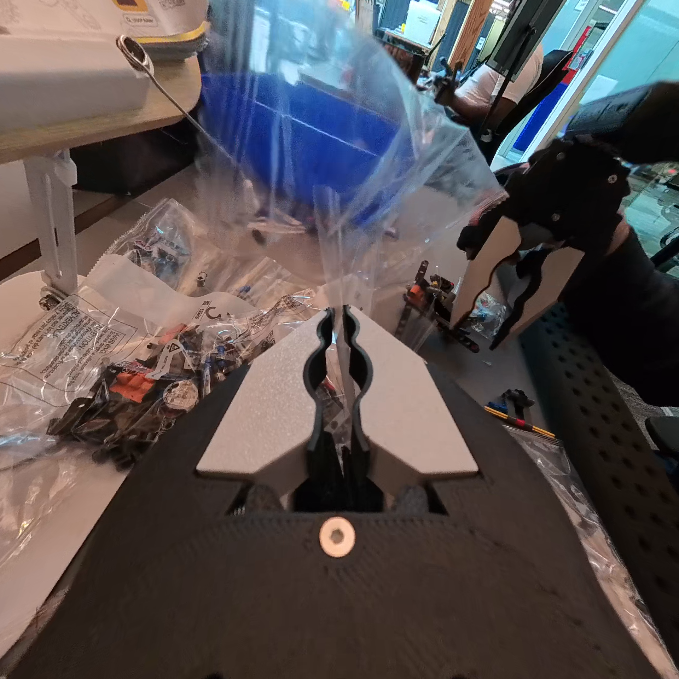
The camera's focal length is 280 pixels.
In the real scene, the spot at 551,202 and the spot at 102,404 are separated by 34.5 cm, point to point.
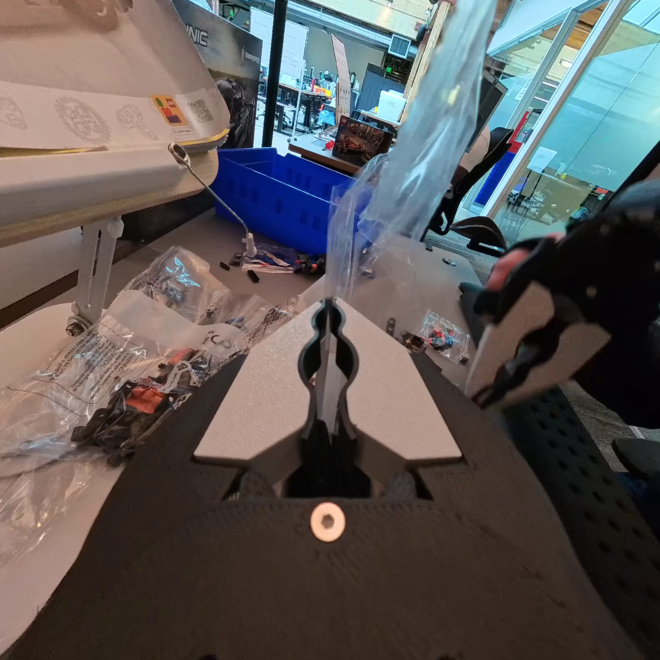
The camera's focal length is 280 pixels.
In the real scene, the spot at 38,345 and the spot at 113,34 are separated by 23.3 cm, point to point.
